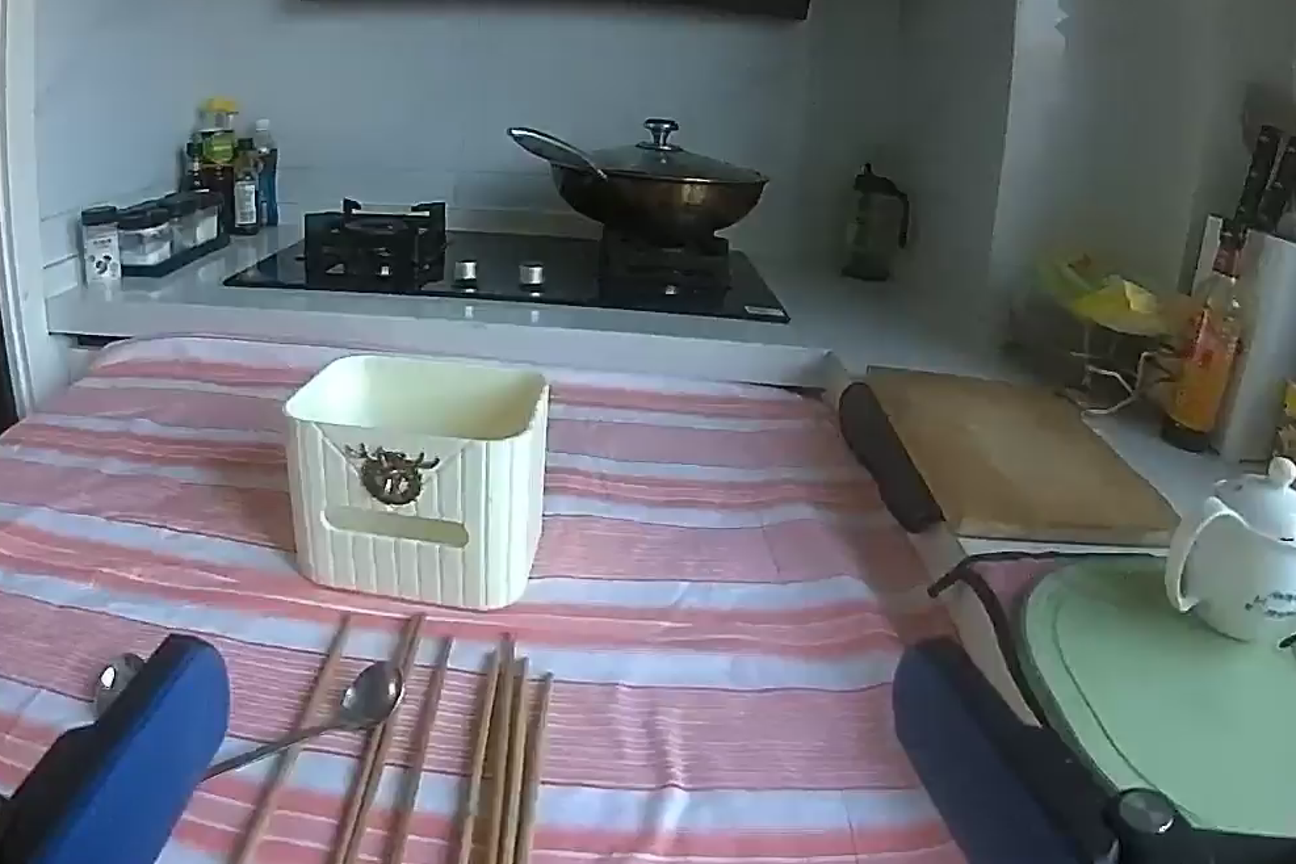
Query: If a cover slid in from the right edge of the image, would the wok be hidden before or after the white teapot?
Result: After
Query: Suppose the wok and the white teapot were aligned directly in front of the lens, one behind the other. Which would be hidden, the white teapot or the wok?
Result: The wok
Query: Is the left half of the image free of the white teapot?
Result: Yes
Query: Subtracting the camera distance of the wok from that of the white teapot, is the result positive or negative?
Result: Negative
